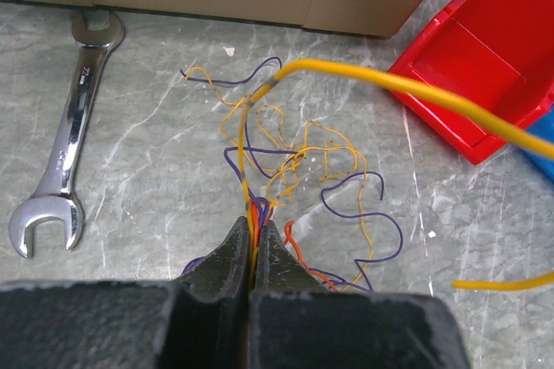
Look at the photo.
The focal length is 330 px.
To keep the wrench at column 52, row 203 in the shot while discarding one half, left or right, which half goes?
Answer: right
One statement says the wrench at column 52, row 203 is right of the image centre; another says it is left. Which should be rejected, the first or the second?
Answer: the first
